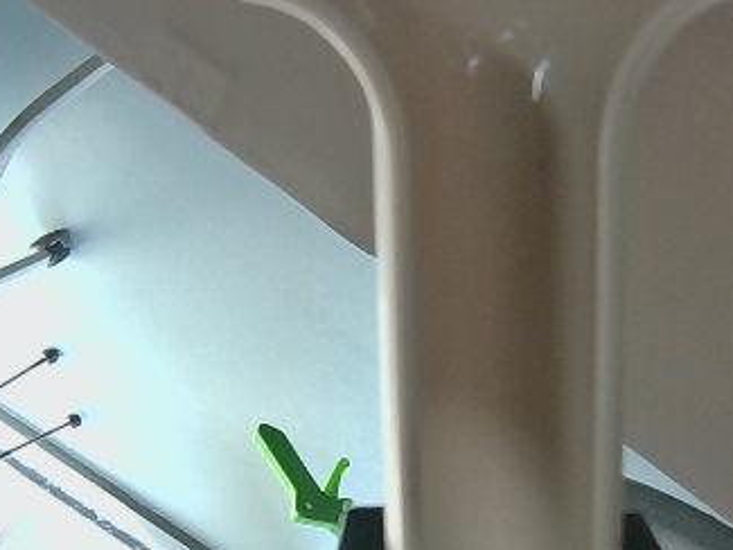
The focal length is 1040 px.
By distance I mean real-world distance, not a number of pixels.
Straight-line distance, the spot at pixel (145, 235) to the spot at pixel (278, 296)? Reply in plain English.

About 222 mm.

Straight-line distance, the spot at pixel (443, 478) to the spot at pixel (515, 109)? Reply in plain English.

About 48 mm.

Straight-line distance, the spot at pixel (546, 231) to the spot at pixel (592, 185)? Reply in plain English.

About 8 mm.

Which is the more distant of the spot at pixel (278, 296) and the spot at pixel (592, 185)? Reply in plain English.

The spot at pixel (278, 296) is further.

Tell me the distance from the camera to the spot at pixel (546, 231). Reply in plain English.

Close to 131 mm.

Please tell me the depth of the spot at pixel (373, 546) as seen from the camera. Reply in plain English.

Looks like 137 mm.

